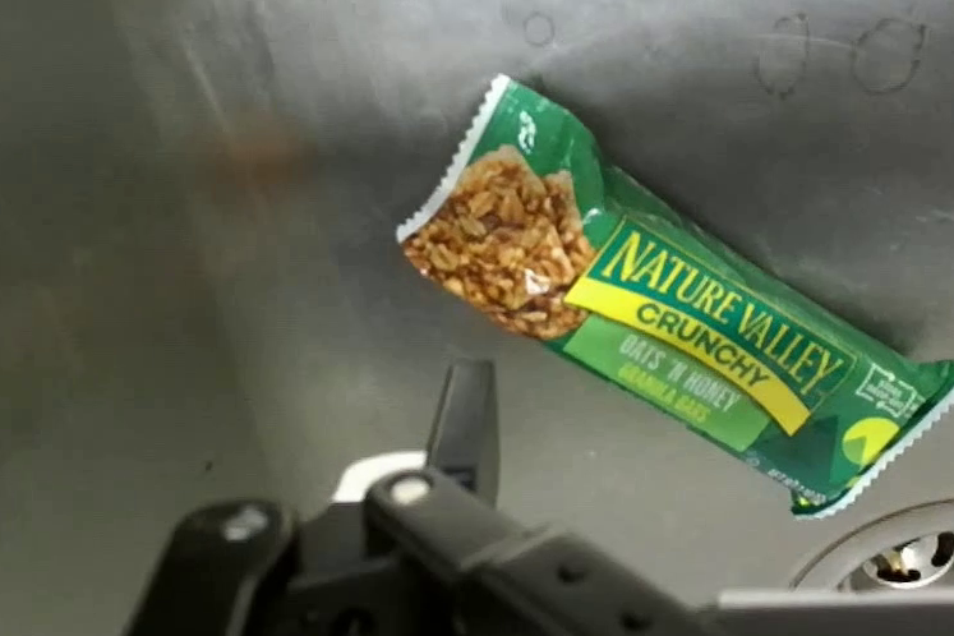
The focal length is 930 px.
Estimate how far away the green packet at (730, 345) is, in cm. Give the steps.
Physical span ≈ 12.8 cm
Edge pixels: (451, 164), (897, 454)
Span in the image = √((897 - 451)² + (454 - 164)²) = 532 px
Depth = focal length · physical span / span in the image = 930 · 12.8 / 532 = 22.4 cm
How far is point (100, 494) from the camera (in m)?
0.159
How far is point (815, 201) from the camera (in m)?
0.224
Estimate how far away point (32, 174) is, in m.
0.154
